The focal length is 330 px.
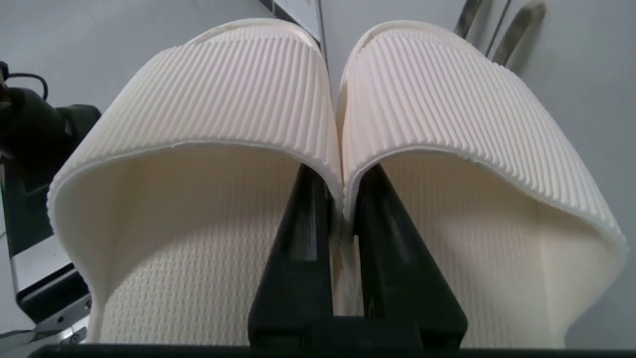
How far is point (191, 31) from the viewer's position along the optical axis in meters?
1.45

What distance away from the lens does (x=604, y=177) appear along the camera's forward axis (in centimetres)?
25.2

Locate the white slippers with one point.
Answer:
[220,118]

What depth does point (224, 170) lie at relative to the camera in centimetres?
13.9

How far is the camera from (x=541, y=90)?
0.26 m
